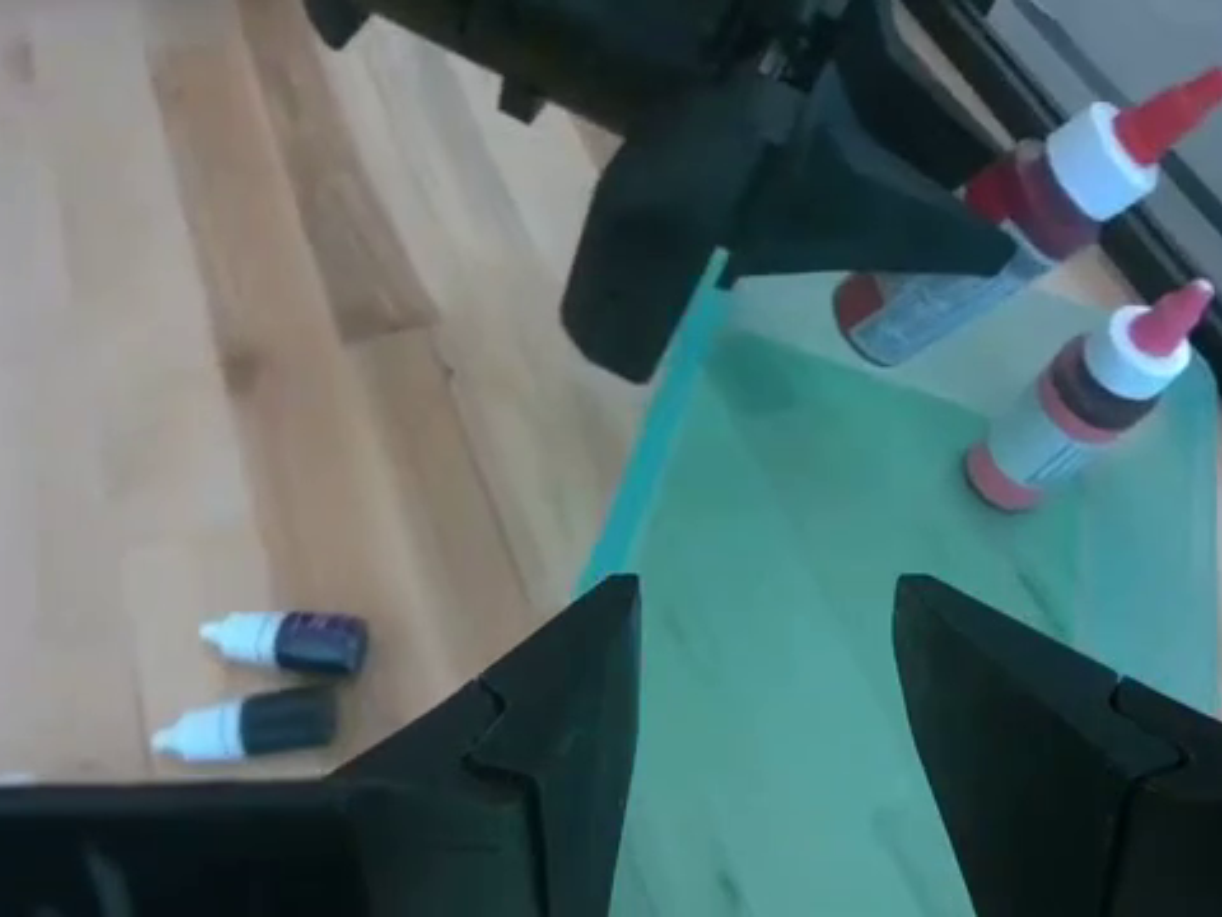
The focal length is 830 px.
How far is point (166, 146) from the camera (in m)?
0.354
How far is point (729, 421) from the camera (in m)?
0.332
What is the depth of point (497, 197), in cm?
36.9
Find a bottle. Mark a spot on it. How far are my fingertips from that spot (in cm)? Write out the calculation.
Where the fingertips would meet: pixel (769, 603), depth ≈ 10.9 cm
Bottle: pixel (1070, 179), depth ≈ 20.9 cm
Ahead = object depth − fingertip depth = 20.9 − 10.9 = 10.0 cm
Right of the fingertips ≈ 8.7 cm
Down from the fingertips ≈ -9.0 cm
Distance = √(ahead² + right² + down²) = √(10.0² + 8.7² + (-9.0)²) = 16.0 cm
